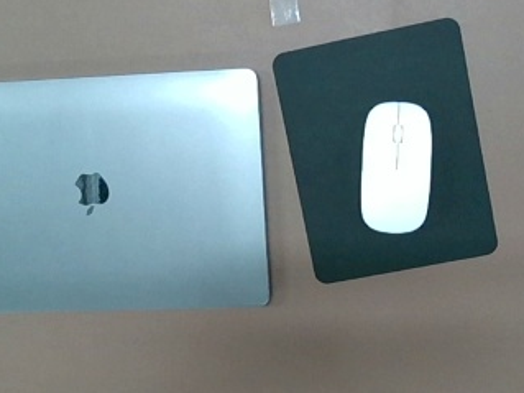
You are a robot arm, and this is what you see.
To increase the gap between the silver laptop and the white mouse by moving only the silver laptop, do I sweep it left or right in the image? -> left
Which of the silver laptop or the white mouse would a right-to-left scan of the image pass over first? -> the white mouse
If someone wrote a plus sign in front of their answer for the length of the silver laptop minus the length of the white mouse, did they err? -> no
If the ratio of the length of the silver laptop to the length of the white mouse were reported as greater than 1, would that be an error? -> no
